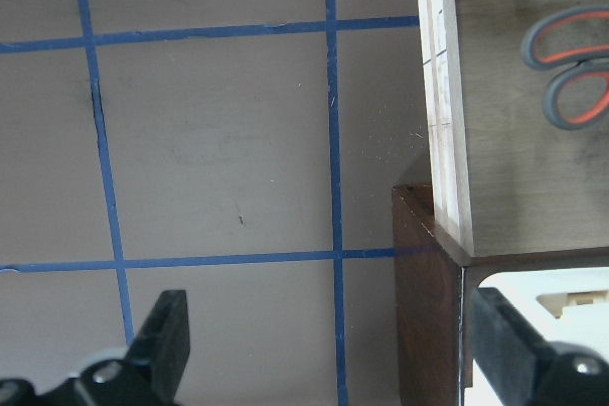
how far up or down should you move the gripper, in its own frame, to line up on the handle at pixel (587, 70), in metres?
Up 0.078 metres.

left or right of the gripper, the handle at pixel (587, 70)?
Right.

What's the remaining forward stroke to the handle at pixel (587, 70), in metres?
0.218 metres.

